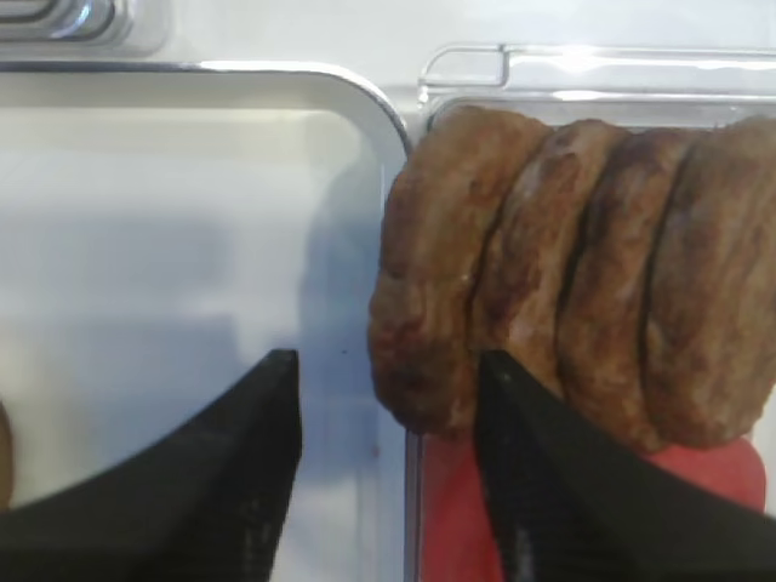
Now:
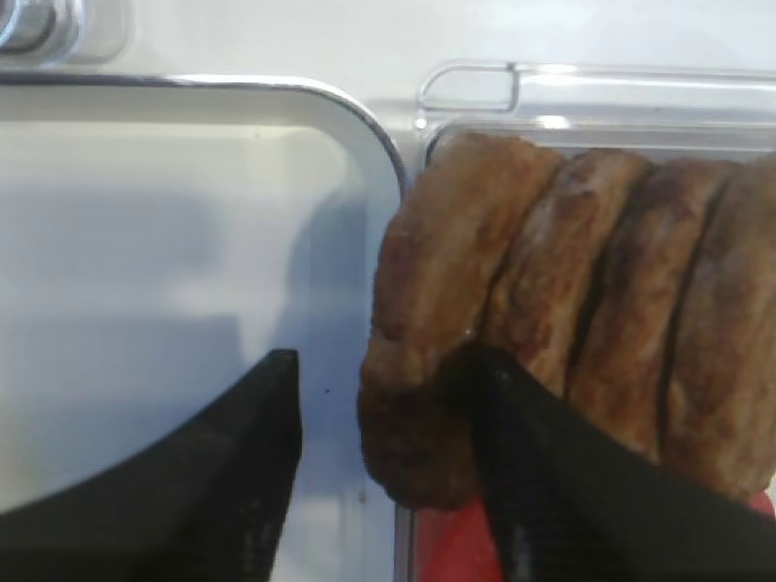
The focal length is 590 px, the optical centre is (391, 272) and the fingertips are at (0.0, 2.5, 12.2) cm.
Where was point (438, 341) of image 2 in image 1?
[435, 278]
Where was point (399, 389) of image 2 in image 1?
[402, 319]
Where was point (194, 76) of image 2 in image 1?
[226, 63]
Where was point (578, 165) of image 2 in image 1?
[564, 133]
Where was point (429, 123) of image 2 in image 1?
[431, 97]
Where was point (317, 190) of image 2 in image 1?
[333, 168]
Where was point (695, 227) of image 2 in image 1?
[665, 182]
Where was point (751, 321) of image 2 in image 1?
[716, 263]
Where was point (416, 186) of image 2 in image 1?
[418, 148]
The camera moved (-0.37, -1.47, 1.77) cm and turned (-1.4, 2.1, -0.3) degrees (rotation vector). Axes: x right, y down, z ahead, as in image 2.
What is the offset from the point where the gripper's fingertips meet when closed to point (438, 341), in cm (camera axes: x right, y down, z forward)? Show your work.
In image 1: (435, 278)
Lens distortion: small
With the camera's turn undone = (435, 278) rotated by (1.4, -2.1, 0.3) degrees = (413, 264)
Shift in y = 264 - 341 = -77 px
Pixels from centre = 264 - 272 = -8 px
Depth = (focal length × move down - pixels from centre × move ahead) / shift = (590 × (-1.47) - (-8) × 1.77) / (-77) = (-867.3 - (-14.16)) / (-77) = -853.14 / (-77) = 11.1 cm
Right of the camera = (x - centre x) × depth / focal length = (438 - 391) × 11.1 / 590 = 0.9 cm
Down from the camera = (y - centre y) × depth / focal length = (341 - 272) × 11.1 / 590 = 1.3 cm
Offset = (right, down, depth) - fingertips = (0.9, 1.3, 11.1) - (0.0, 2.5, 12.2) = (0.9, -1.2, -1.1) cm
If I closed now, would that point be between the fingertips? maybe
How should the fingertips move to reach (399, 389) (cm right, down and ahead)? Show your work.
In image 1: (402, 319)
Lens distortion: small
With the camera's turn undone = (402, 319) rotated by (1.4, -2.1, 0.3) degrees = (380, 305)
Shift in y = 305 - 389 = -84 px
Pixels from centre = 305 - 272 = 33 px
Depth = (focal length × move down - pixels from centre × move ahead) / shift = (590 × (-1.47) - 33 × 1.77) / (-84) = (-867.3 - 58.41) / (-84) = -925.71 / (-84) = 11.0 cm
Right of the camera = (x - centre x) × depth / focal length = (399 - 391) × 11.0 / 590 = 0.1 cm
Down from the camera = (y - centre y) × depth / focal length = (389 - 272) × 11.0 / 590 = 2.2 cm
Offset = (right, down, depth) - fingertips = (0.1, 2.2, 11.0) - (0.0, 2.5, 12.2) = (0.1, -0.3, -1.2) cm
If I closed now, would that point be between the fingertips? yes
